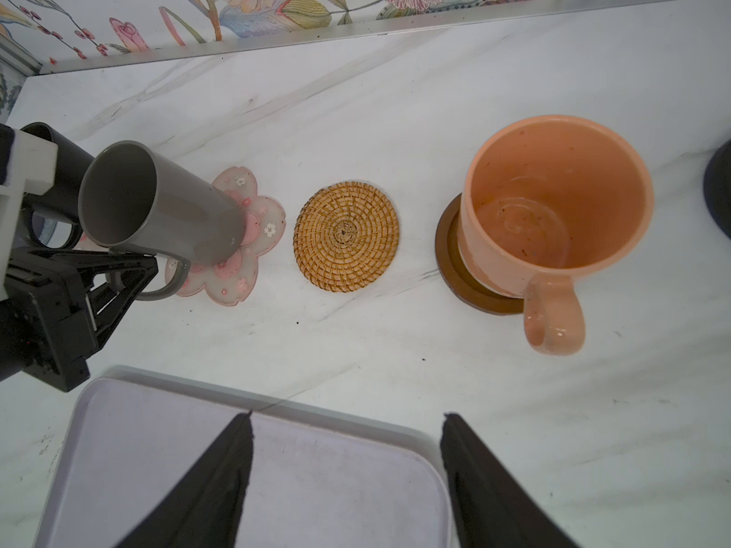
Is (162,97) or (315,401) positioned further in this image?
(162,97)

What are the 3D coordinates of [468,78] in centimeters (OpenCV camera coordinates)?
(10.5, -18.7, 31.5)

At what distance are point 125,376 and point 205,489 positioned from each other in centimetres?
34.6

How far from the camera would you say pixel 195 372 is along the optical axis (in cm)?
30.3

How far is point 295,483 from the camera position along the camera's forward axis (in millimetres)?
259

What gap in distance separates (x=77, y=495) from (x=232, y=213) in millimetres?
308

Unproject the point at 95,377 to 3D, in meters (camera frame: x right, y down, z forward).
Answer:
(-0.303, 0.108, 0.327)

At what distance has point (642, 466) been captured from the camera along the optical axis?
8.74 inches

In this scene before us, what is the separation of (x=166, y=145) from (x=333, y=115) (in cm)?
23.3

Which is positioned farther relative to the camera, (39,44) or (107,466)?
(39,44)

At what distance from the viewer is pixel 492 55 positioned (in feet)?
1.03

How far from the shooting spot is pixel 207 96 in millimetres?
392

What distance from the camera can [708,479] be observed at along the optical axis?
0.21m

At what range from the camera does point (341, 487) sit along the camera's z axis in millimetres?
251

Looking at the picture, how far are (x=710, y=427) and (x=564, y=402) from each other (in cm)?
8.2

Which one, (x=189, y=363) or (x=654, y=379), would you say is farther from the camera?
(x=189, y=363)

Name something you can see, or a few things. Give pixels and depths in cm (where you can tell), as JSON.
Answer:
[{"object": "grey mug", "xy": [155, 199], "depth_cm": 21.2}, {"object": "pink flower coaster", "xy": [262, 223], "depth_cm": 32.6}, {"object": "dark brown disc coaster", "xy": [464, 280]}]

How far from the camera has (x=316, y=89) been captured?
13.94 inches
